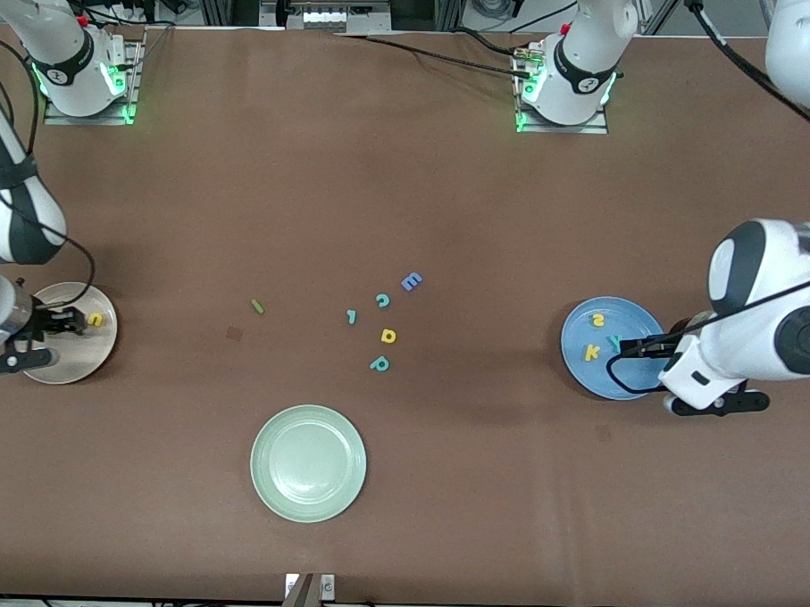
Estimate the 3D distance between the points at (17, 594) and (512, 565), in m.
0.82
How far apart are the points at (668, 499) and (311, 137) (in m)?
0.96
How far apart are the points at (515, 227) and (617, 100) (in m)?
0.40
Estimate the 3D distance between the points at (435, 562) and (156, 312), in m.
0.68
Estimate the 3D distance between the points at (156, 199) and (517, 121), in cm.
78.9
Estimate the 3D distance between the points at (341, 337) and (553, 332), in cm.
40.3
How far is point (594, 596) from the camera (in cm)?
95.6
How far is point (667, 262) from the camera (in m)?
1.16
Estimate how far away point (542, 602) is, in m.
0.96
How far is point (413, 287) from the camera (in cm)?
113.8
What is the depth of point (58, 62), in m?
1.13
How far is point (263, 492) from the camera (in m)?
1.00
